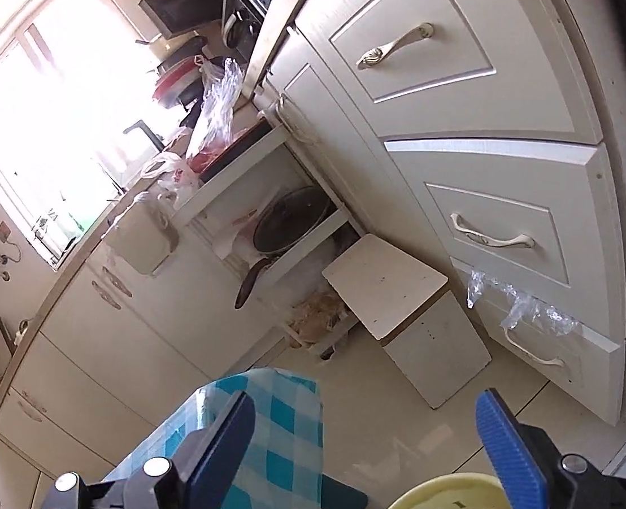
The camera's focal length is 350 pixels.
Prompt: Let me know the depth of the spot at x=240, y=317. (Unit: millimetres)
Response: 1191 millimetres

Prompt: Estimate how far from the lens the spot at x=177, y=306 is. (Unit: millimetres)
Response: 1115 millimetres

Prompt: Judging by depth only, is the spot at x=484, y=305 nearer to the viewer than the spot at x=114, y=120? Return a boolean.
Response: True

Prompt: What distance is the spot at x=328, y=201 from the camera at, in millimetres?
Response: 954 millimetres

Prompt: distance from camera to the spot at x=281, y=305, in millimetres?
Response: 992 millimetres

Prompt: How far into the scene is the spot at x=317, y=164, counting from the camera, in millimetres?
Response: 895 millimetres

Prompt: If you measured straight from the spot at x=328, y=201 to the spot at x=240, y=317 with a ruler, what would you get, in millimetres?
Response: 522 millimetres

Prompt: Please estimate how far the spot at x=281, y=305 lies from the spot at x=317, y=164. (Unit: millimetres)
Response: 406 millimetres

